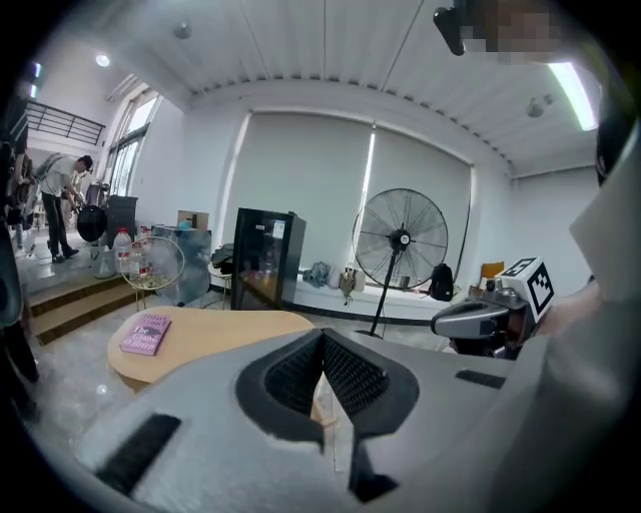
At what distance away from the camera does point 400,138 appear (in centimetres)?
165.6

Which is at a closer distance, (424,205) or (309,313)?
(424,205)

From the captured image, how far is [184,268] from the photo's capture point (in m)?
1.260

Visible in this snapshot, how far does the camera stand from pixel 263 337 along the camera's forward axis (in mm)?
654

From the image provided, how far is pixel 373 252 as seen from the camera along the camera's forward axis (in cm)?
120.3

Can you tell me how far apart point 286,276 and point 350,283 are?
36.25 inches

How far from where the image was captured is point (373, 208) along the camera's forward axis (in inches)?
44.63

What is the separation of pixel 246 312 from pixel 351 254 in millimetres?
1408

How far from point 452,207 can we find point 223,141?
331.7cm

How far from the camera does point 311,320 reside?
1.659 meters

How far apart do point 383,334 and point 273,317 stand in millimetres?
1354

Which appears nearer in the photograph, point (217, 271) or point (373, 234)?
point (373, 234)

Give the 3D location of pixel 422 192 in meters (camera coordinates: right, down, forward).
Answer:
(1.388, -0.849, 1.766)

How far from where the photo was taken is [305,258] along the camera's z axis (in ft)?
6.287

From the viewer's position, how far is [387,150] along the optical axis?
66.68 inches

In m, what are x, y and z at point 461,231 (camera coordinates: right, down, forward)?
(2.157, -0.349, 1.822)

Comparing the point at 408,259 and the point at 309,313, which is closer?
the point at 408,259

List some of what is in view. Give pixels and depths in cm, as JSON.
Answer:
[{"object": "table", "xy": [220, 337], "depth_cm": 56.8}]
